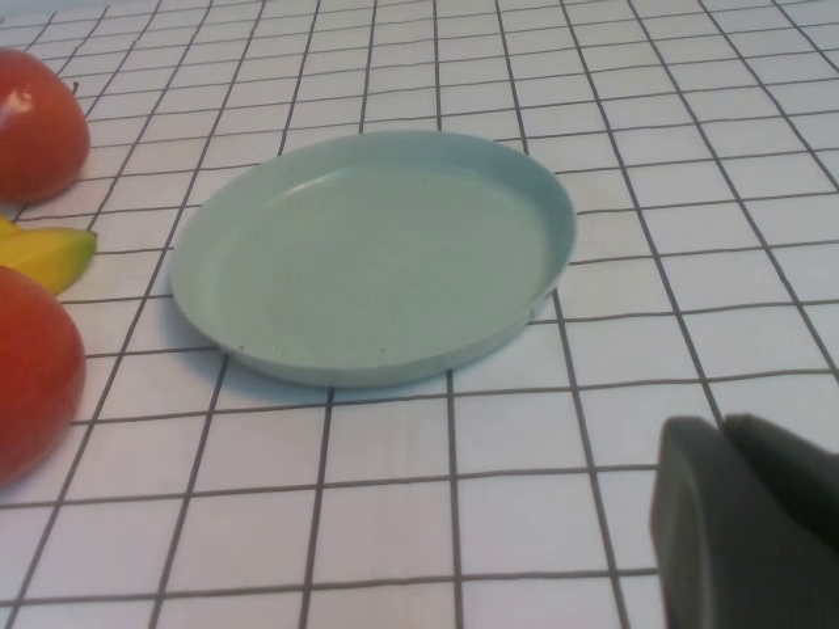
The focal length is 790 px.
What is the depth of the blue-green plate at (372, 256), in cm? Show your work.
True span ≈ 18.1 cm
Opposite edges: (170, 276), (573, 243)
Span in pixels = √((573 − 170)² + (276 − 243)²) = 404 px
Depth = focal length × true span ÷ span in pixels = 790 × 18.1 ÷ 404 = 35.4 cm
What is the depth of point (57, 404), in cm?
28.4
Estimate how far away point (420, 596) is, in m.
0.25
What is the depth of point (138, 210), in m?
0.44
